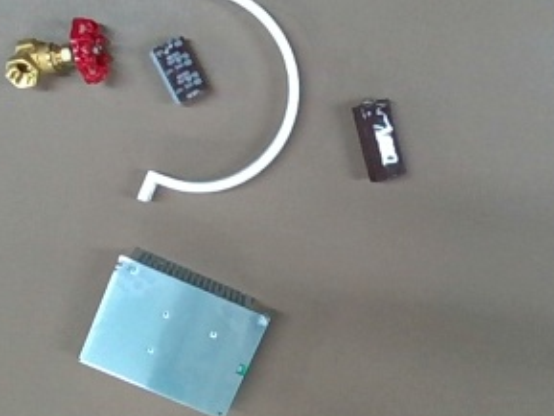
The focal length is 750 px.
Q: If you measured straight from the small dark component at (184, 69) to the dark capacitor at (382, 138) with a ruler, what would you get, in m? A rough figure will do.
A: 0.16 metres
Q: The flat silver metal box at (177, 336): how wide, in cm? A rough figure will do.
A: 13 centimetres
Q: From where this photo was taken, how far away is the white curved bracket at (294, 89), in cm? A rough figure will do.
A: 58 centimetres
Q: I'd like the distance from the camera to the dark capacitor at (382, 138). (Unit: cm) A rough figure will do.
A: 58 centimetres
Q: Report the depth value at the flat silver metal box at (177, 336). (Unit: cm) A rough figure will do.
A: 60 centimetres
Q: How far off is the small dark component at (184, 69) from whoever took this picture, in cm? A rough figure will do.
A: 58 centimetres
